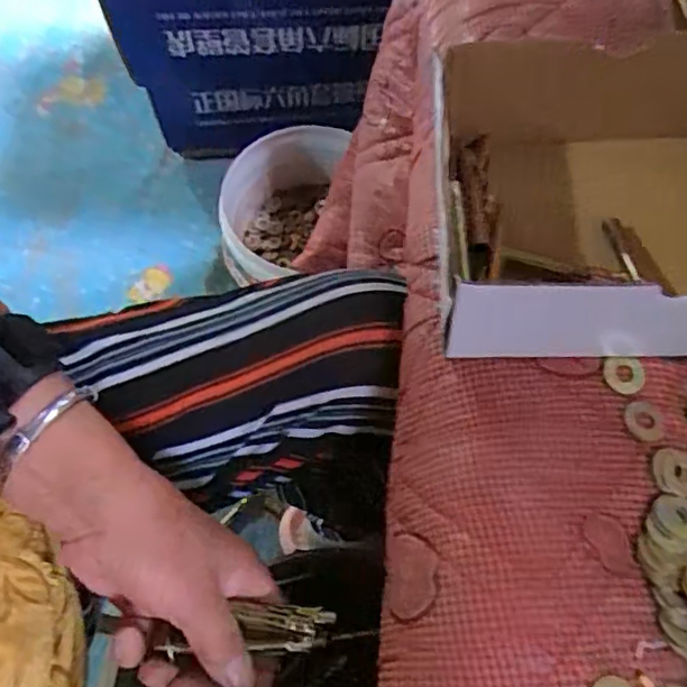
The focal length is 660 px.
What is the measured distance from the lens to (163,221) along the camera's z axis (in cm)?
97.8

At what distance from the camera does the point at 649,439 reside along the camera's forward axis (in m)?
0.297

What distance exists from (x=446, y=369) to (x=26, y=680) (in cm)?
22.9

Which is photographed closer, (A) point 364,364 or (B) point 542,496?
(B) point 542,496

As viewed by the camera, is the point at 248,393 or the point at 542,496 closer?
the point at 542,496

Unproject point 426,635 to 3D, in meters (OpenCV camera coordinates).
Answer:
(0.034, 0.120, 0.275)

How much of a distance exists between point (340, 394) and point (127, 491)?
4.78 inches

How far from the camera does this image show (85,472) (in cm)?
29.7

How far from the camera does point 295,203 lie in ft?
2.936

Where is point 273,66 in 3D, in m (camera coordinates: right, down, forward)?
(-0.087, -0.343, 0.817)

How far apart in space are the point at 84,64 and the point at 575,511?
44.79 inches

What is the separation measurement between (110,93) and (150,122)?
4.72 inches

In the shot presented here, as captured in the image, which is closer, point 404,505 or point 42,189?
point 404,505

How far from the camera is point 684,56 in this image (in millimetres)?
308

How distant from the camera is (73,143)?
1.040m

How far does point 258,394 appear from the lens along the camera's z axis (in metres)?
0.370

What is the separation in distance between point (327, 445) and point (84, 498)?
0.142 metres

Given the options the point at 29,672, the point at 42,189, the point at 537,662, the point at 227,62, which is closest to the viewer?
the point at 537,662

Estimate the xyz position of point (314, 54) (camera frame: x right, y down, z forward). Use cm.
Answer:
(-3.5, -35.3, 80.2)

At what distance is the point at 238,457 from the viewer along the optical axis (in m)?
0.380

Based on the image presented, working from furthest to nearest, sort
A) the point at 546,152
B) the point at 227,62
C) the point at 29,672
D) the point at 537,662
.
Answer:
1. the point at 227,62
2. the point at 546,152
3. the point at 29,672
4. the point at 537,662

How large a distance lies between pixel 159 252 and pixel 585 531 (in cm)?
80.3

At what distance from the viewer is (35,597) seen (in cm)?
30.8
